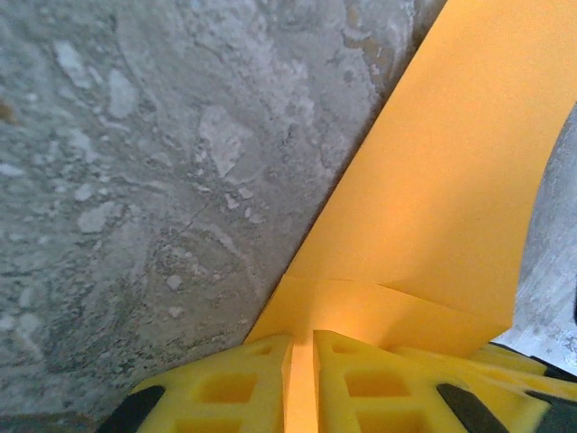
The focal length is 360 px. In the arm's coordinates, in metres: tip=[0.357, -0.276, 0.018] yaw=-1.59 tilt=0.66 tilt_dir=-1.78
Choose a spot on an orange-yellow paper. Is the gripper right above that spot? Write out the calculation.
Orange-yellow paper: pixel (407, 261)
Where the gripper would land: (297, 349)
Gap right in the image ≈ 0.041 m
Gap up in the image ≈ 0.010 m
Image right, in the arm's axes = (cos(yaw), sin(yaw)) = (cos(-1.59), sin(-1.59)) = (-0.019, -1.000)
Image up, in the arm's axes = (-sin(yaw), cos(yaw)) = (1.000, -0.019)
Move = gap right × image right + gap up × image up = 0.041 × (-0.019, -1.000) + 0.010 × (1.000, -0.019) = (0.009, -0.041) m
Goal = tip + move = (0.357, -0.276) + (0.009, -0.041) = (0.366, -0.317) m
Distance to move = √(0.009² + (-0.041)²) = 0.042 m
Lined up (within 0.02 m)? 0.042 ≥ 0.02, so no
